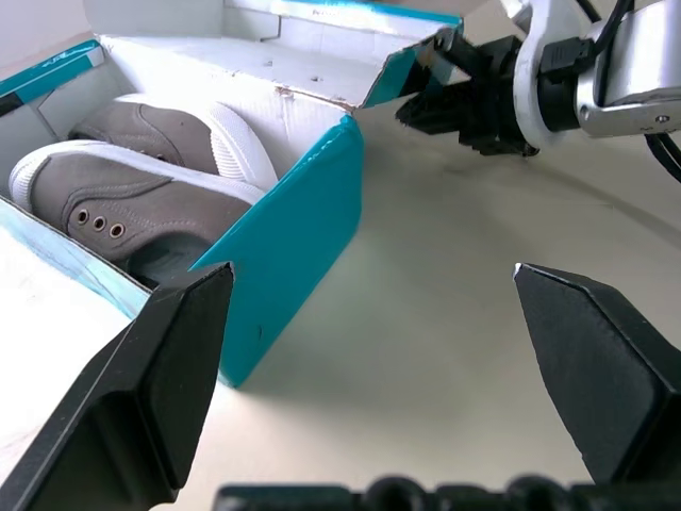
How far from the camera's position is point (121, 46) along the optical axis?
11.75 inches

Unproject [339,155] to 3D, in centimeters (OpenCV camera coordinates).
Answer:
(-0.1, -4.9, 20.3)

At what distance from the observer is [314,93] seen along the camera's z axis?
238 millimetres

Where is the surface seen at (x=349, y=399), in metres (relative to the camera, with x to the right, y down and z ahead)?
(0.004, 0.070, 0.206)

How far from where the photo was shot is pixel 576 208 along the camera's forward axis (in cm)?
27.5

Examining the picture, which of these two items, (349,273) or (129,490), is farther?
(349,273)

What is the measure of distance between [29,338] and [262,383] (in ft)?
0.469

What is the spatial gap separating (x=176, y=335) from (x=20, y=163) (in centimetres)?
25.3

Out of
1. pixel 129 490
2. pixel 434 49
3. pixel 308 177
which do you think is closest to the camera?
pixel 129 490

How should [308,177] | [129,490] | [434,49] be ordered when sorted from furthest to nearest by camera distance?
1. [434,49]
2. [308,177]
3. [129,490]

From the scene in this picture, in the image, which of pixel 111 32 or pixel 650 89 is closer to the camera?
pixel 650 89

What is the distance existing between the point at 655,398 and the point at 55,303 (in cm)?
29.2

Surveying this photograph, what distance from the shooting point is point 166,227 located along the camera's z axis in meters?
0.207

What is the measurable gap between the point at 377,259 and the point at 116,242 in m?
0.145

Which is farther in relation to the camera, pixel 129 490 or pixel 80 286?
pixel 80 286

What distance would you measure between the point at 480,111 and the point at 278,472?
0.231m

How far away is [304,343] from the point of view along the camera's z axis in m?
0.229

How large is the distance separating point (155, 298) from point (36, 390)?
0.204 meters

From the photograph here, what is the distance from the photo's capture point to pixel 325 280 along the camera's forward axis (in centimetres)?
25.5

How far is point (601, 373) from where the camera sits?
2.79 inches

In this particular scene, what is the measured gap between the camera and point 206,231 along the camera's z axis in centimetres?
20.5

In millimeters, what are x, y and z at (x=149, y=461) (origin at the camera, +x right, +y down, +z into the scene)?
(-30, 32, 66)

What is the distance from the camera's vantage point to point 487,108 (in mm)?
255
